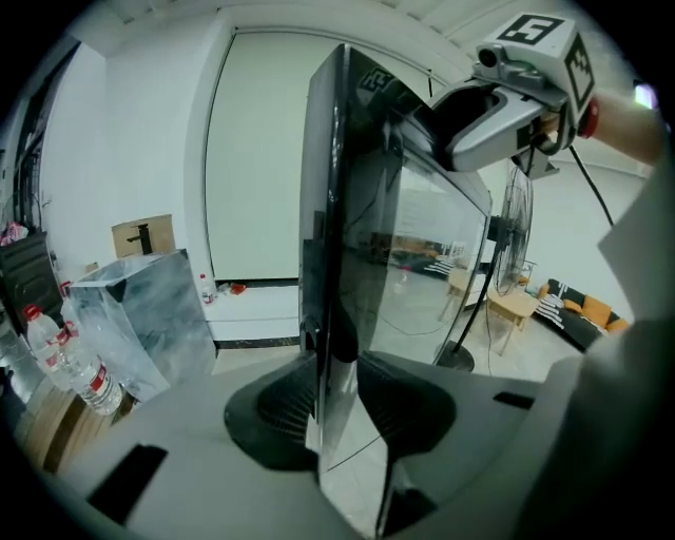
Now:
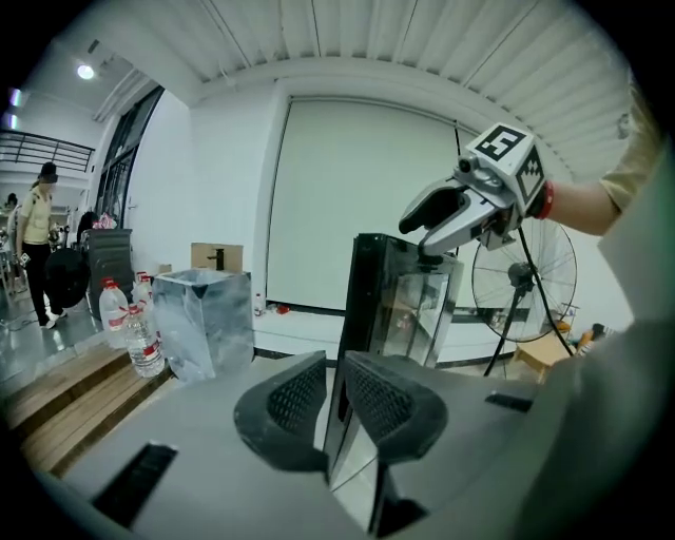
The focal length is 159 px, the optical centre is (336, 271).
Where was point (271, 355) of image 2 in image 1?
[237, 345]
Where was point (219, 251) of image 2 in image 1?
[143, 228]
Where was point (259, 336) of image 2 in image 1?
[217, 327]
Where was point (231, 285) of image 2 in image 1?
[161, 271]
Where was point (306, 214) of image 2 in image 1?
[251, 163]
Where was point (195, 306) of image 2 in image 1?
[118, 314]
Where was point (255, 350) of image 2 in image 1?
[216, 344]
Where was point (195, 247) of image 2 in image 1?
[116, 231]
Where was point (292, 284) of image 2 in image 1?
[243, 255]
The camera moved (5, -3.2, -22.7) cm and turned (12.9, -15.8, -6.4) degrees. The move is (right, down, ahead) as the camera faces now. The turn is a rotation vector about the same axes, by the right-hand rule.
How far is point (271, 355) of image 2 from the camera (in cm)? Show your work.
Same point in image 1: (237, 345)
Lens distortion: too large to triangulate
Estimated depth ≈ 132.0 cm
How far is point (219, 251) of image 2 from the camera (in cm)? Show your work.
Same point in image 1: (143, 228)
Lens distortion: too large to triangulate
Estimated depth ≈ 107.1 cm
